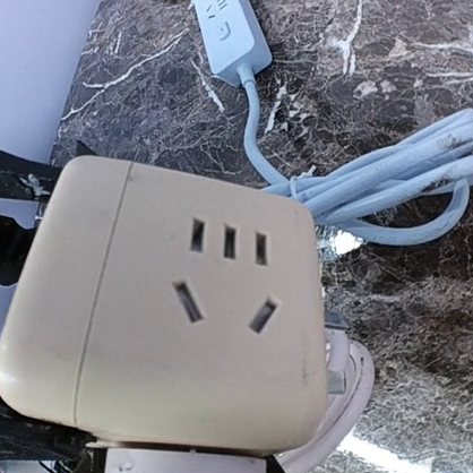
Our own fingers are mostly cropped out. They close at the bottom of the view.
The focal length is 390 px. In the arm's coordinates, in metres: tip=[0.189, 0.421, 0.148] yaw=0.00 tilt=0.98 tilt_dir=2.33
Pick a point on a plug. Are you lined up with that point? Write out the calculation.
Plug: pixel (233, 36)
Going straight down, the gripper lands at: (371, 401)
Offset right in the image ≈ -0.059 m
Offset up in the image ≈ 0.261 m
Image right, in the arm's axes = (cos(yaw), sin(yaw)) = (cos(0.00), sin(0.00)) = (1.000, 0.000)
Image up, in the arm's axes = (-sin(yaw), cos(yaw)) = (0.000, 1.000)
Move = offset right × image right + offset up × image up = -0.059 × (1.000, 0.000) + 0.261 × (0.000, 1.000) = (-0.059, 0.261) m
New position = tip + move = (0.189, 0.421) + (-0.059, 0.261) = (0.130, 0.682) m
Length of the move = √((-0.059)² + 0.261²) = 0.268 m
Lined up (within 0.02 m)? 0.268 ≥ 0.02, so no
